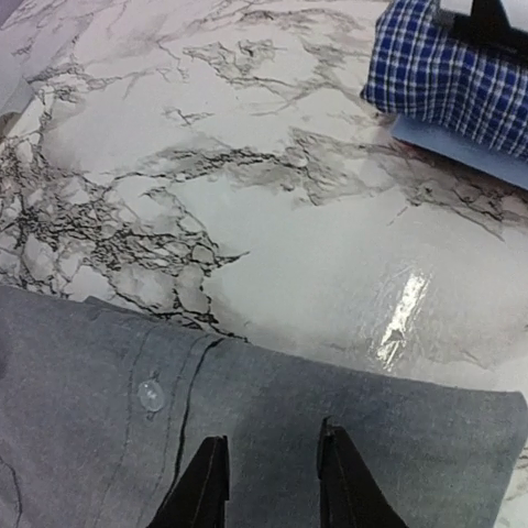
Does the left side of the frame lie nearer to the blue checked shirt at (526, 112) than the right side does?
no
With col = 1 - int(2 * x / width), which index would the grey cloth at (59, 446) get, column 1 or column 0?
column 1
